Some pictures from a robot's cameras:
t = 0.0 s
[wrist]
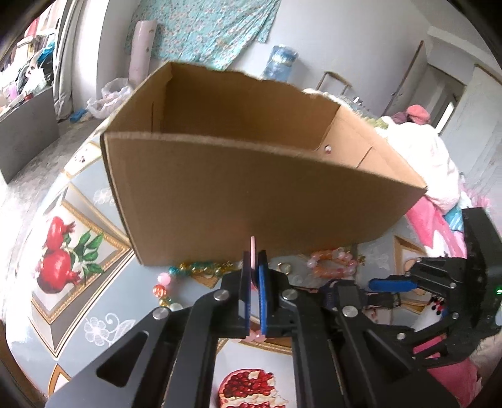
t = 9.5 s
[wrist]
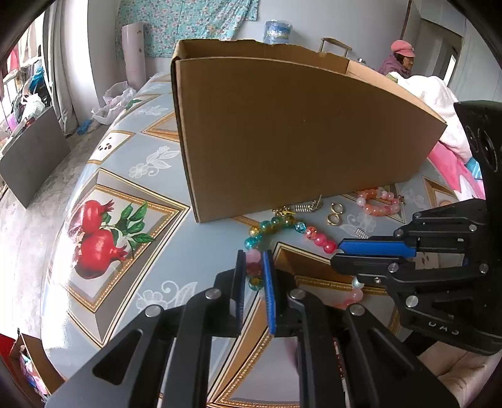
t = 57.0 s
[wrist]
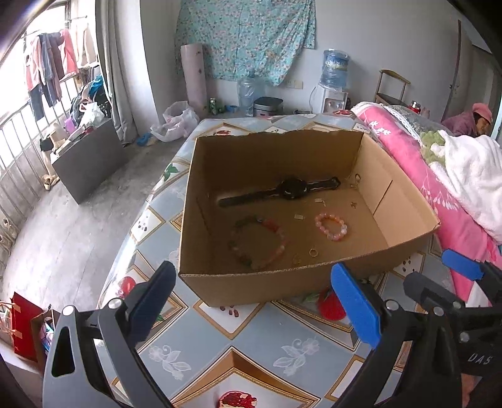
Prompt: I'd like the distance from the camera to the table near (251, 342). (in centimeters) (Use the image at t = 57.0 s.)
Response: 19.0 cm

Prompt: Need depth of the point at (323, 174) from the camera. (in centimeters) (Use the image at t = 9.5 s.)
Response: 13.4 cm

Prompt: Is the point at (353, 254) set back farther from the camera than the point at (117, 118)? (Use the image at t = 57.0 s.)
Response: No

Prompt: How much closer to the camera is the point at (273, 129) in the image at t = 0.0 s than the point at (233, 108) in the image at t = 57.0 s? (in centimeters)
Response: 156.7 cm

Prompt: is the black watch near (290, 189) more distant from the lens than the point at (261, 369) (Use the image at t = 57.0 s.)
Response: Yes

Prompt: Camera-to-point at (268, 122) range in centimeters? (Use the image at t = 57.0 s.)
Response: 55.9 cm

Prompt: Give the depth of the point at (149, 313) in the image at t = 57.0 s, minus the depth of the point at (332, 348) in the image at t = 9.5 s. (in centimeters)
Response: 2.5 cm

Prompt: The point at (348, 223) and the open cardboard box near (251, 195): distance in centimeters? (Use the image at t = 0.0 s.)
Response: 10.4 cm

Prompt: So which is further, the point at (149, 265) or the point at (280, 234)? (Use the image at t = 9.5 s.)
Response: The point at (280, 234)

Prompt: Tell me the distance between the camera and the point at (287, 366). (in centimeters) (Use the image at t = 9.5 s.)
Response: 9.1 cm

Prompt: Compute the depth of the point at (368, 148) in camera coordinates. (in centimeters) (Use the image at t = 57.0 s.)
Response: 28.6 cm

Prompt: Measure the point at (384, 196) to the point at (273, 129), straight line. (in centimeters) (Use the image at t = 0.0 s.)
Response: 22.1 cm

